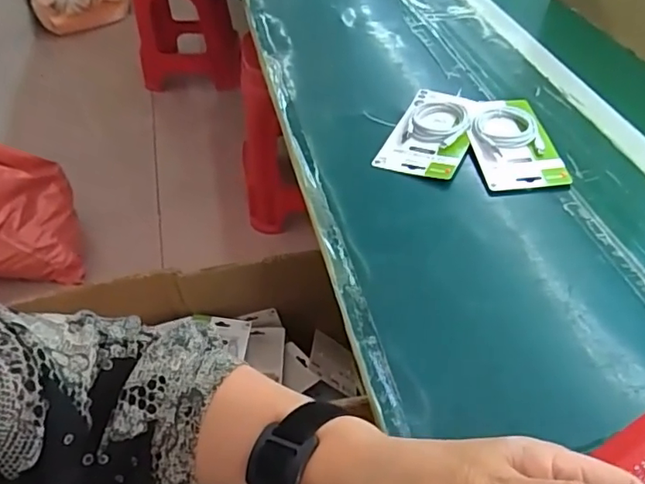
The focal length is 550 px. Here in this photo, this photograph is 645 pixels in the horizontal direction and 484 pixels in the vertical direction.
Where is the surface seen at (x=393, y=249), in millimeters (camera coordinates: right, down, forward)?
(75, 8, 560)

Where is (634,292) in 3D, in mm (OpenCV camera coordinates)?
(302, 49, 494)

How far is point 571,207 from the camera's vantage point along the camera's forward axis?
23.10 inches

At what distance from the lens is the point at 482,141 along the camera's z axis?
67.4 centimetres

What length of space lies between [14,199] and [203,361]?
53.82 inches

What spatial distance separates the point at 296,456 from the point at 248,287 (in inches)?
28.06

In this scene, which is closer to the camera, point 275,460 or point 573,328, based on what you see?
point 275,460

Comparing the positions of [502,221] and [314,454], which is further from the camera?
[502,221]

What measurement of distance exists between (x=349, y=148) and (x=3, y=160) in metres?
1.14

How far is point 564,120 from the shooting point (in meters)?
0.72

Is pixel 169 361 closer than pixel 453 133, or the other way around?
pixel 169 361

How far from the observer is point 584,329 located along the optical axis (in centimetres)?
46.4

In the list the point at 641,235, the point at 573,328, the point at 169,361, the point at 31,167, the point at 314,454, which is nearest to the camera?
the point at 314,454

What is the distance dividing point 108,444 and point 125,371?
0.132 ft

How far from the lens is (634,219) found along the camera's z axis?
56.6cm

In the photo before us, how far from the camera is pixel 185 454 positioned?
31.7cm

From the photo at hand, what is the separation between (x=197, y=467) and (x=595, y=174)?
1.790 feet

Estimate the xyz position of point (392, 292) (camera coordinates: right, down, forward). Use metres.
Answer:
(0.069, 0.049, 0.523)

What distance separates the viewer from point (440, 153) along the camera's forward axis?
666 mm

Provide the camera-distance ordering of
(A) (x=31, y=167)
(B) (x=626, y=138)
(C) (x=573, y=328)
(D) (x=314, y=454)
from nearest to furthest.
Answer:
1. (D) (x=314, y=454)
2. (C) (x=573, y=328)
3. (B) (x=626, y=138)
4. (A) (x=31, y=167)

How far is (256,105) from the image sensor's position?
1626 millimetres

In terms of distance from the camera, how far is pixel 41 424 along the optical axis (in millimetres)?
300

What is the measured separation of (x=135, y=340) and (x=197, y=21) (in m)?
2.32
